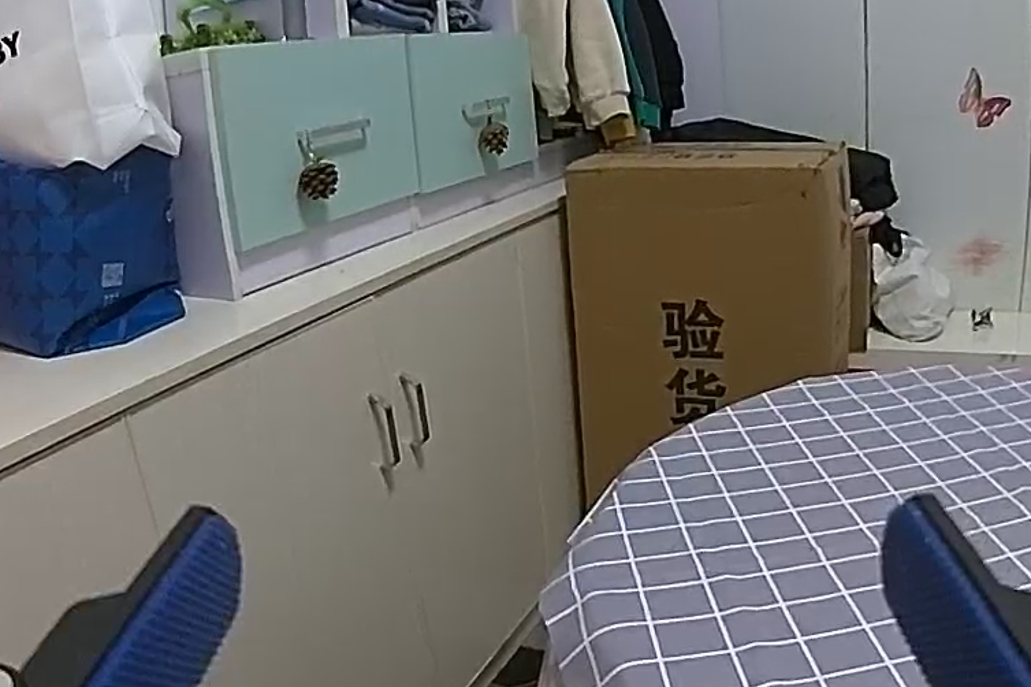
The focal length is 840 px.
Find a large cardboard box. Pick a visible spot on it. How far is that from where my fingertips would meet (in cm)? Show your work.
Where the fingertips would meet: at (553, 499), depth ≈ 13.1 cm
Large cardboard box: at (713, 263), depth ≈ 135.0 cm
Forward = object depth - fingertip depth = 135.0 - 13.1 = 121.9 cm
Right of the fingertips ≈ 25.7 cm
Down from the fingertips ≈ -6.2 cm
Total distance = √(forward² + right² + down²) = √(121.9² + 25.7² + (-6.2)²) = 124.7 cm
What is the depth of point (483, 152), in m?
1.391
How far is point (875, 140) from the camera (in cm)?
184.5
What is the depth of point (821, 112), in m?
1.881
